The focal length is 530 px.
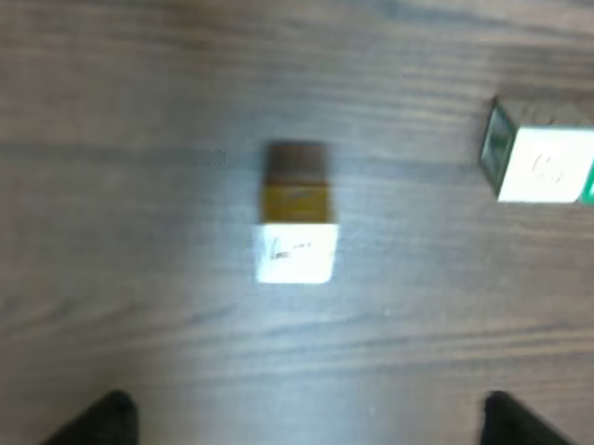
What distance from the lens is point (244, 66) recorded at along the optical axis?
0.202 meters

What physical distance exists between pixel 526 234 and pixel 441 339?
0.076 metres

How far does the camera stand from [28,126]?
0.710ft

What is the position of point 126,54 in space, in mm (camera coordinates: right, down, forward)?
(-63, -62, 199)

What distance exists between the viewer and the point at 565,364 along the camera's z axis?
11.72 inches

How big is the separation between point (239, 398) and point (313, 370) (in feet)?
0.167

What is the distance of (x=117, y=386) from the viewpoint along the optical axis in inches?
12.28

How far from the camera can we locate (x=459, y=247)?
251 millimetres

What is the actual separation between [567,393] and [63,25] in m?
0.324

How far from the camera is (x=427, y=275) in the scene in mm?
261

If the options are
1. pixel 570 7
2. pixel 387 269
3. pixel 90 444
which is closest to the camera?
pixel 90 444

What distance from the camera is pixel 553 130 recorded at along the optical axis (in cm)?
18.5

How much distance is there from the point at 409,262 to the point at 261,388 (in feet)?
0.401

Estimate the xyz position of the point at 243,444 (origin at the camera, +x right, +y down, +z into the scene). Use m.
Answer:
(-0.035, 0.145, 0.345)

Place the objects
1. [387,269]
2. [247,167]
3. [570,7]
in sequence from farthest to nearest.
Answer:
[387,269] > [247,167] > [570,7]

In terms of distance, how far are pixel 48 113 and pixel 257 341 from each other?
0.153m

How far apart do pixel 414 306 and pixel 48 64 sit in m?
0.200

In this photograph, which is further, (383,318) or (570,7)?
(383,318)

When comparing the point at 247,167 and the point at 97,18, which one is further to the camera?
the point at 247,167

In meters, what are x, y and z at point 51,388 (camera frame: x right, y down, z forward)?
(-0.145, 0.099, 0.313)

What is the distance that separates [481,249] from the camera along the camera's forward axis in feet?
0.826

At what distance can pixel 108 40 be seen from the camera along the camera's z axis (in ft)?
0.644

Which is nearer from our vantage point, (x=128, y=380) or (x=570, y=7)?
(x=570, y=7)
